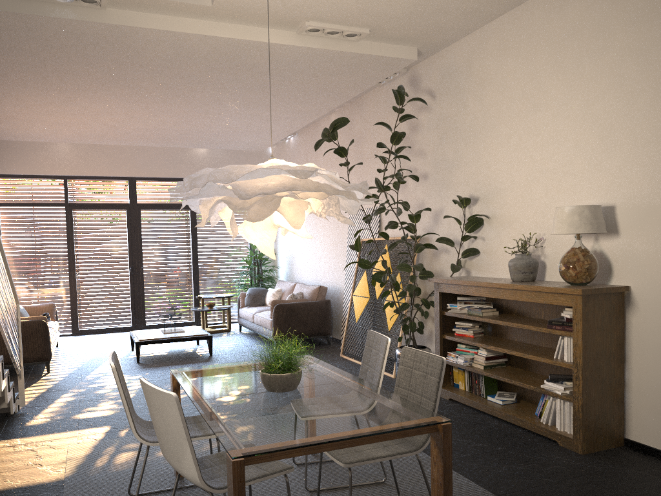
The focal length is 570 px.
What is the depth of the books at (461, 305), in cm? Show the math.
Opposite edges: (447, 306), (475, 303)
Physical span ≈ 27.1 cm
Span in pixels = sqrt((475 - 447)^2 + (306 - 303)^2) = 28 px
Distance from the camera = focal length * physical span / span in pixels = 570 * 27.1 / 28 = 551.7 cm
